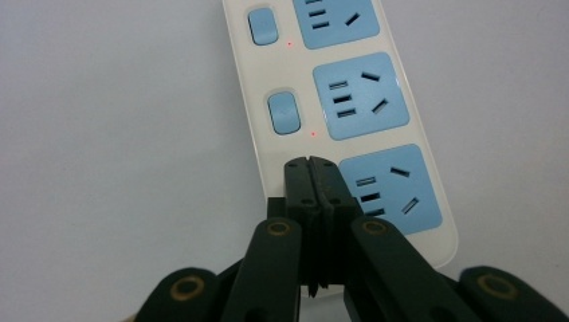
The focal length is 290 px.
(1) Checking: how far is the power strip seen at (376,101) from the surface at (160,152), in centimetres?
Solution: 10.9 centimetres
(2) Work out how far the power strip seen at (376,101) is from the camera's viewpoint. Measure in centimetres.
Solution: 12.2 centimetres
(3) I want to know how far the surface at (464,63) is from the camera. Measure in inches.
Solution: 6.1 inches
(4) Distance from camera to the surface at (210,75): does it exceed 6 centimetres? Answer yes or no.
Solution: yes
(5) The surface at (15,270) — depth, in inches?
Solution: 5.6 inches
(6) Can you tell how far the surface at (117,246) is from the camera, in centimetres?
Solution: 14.2 centimetres
